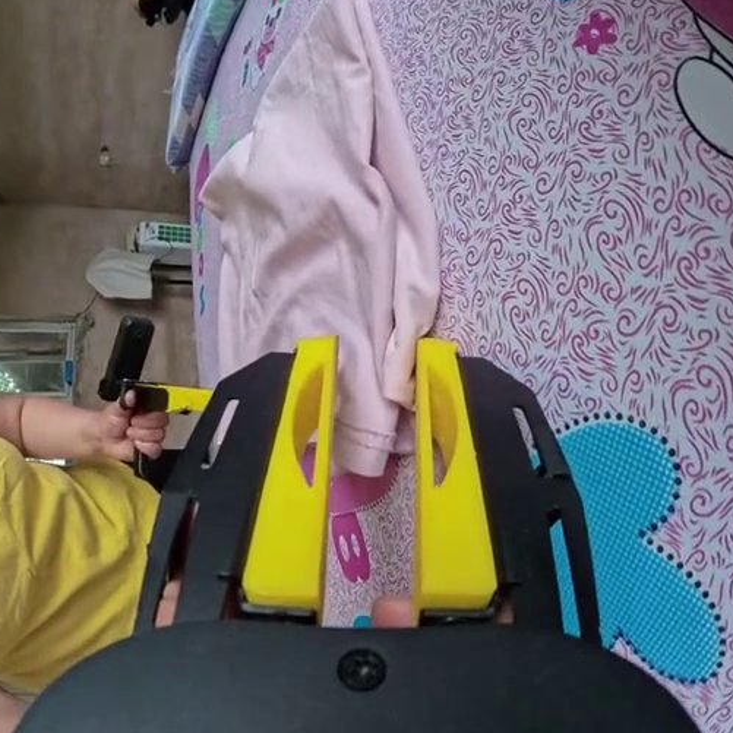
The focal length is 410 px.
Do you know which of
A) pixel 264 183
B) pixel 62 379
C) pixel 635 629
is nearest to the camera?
pixel 635 629

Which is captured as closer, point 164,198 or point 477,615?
point 477,615

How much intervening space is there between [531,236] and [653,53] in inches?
2.83

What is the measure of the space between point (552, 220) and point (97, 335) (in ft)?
10.401

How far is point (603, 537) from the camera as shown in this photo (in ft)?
0.355

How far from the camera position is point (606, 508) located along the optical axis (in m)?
0.108

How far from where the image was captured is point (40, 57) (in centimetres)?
159.1

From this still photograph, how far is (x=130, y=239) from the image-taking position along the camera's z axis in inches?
109.47

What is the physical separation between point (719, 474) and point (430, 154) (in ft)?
0.526

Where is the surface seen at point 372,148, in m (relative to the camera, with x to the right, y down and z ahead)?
(0.003, -0.107, 0.187)

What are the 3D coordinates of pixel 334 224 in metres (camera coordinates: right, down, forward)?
(-0.016, -0.070, 0.198)

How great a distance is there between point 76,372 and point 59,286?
69.8cm

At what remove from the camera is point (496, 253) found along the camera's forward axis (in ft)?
0.460

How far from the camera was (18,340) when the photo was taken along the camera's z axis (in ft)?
7.739

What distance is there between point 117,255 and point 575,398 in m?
3.164

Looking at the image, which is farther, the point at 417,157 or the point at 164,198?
the point at 164,198

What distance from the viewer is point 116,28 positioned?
1648 millimetres

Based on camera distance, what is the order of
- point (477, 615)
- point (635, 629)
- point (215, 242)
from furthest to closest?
point (215, 242) > point (635, 629) > point (477, 615)

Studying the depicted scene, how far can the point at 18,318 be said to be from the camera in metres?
2.340

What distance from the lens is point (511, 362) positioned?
0.138m

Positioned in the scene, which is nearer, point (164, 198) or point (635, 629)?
point (635, 629)

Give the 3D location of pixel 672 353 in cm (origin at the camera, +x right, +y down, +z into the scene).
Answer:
(8.1, -0.3, 9.2)

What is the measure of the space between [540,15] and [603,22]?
0.095 feet
